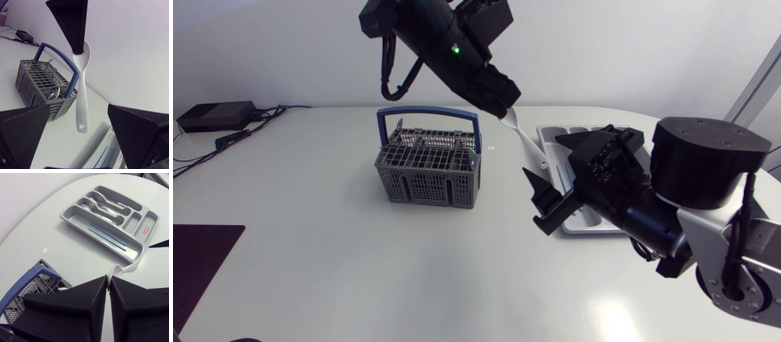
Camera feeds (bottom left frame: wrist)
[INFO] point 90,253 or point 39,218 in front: Point 90,253.
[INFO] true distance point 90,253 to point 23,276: 27.8 cm.
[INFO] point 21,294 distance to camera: 27.3 cm.
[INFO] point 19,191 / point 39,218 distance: 18.4 cm.
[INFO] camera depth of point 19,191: 44.2 cm.
